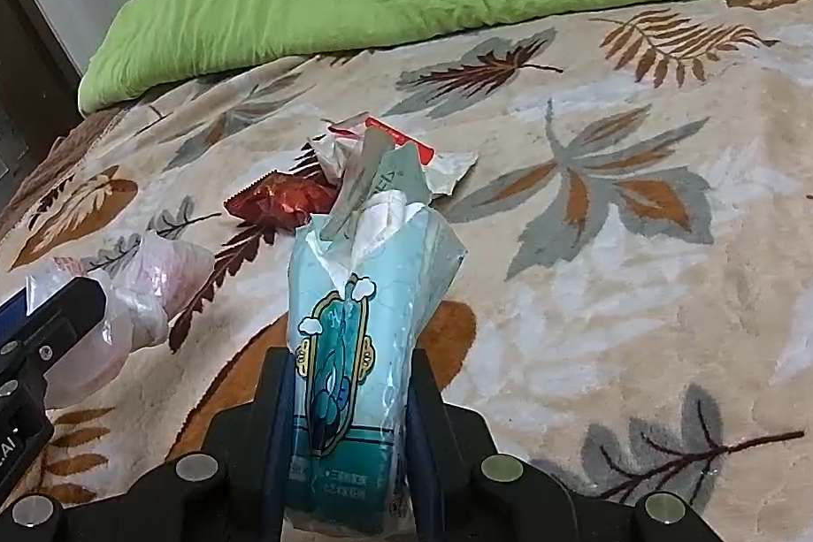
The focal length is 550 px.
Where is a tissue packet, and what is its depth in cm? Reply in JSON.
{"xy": [367, 292], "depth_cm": 11.5}
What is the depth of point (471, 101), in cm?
40.9
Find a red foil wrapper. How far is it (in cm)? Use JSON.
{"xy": [284, 200], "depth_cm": 34.6}
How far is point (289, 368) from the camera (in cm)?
11.3
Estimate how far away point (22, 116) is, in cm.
104.4
